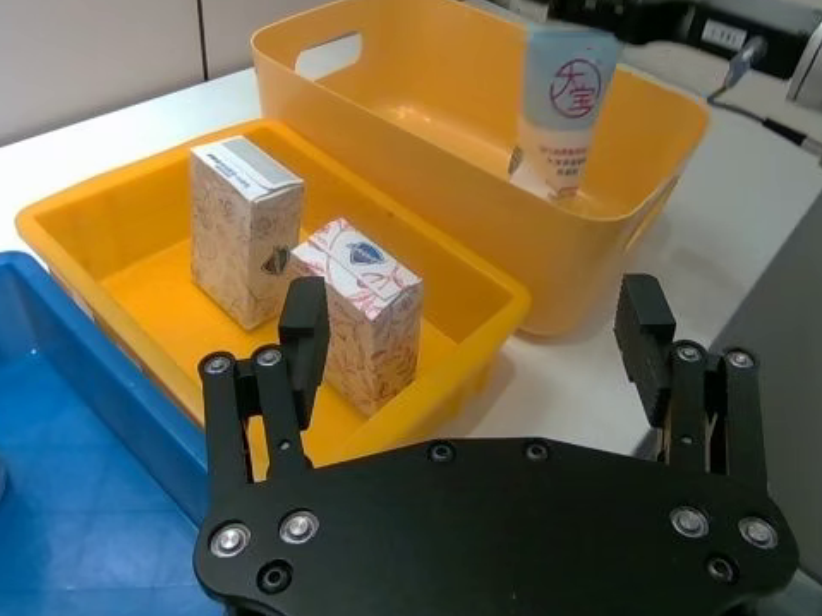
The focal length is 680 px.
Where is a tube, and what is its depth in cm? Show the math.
Pixel: (568, 110)
Opposite edges: (524, 100), (598, 119)
Size in pixels = √((598 − 524)² + (119 − 100)²) = 76 px
Actual size ≈ 5.0 cm
Distance from the camera = focal length × actual size / size in pixels = 680 × 5.0 / 76 = 44.7 cm
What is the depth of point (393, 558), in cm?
10.3
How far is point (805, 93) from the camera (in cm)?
33.2
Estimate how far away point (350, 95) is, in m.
0.555
